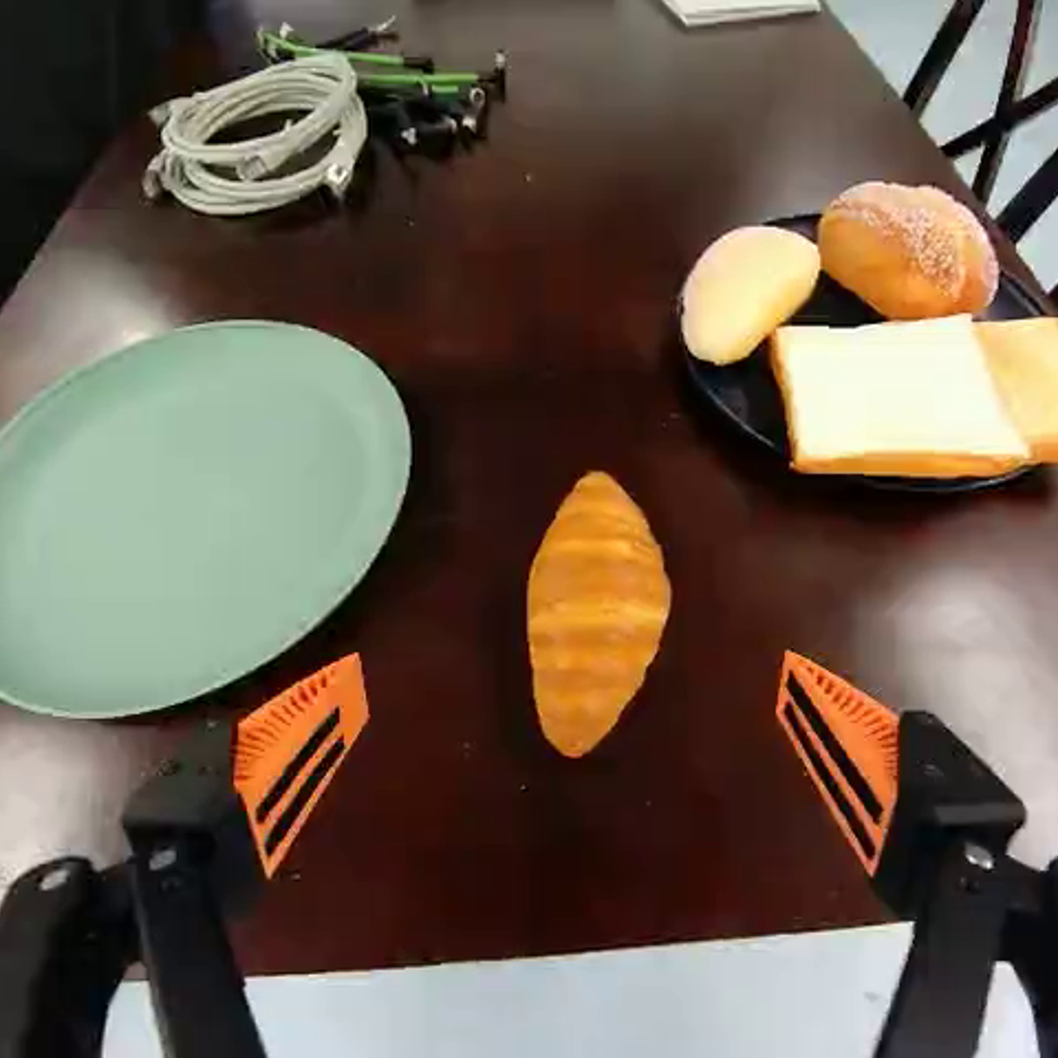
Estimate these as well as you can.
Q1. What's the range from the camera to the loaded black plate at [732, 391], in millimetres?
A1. about 331 millimetres

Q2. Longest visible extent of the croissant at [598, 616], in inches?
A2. about 5.2 inches

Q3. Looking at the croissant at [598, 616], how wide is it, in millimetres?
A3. about 64 millimetres

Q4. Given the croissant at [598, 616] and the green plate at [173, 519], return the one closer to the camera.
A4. the croissant

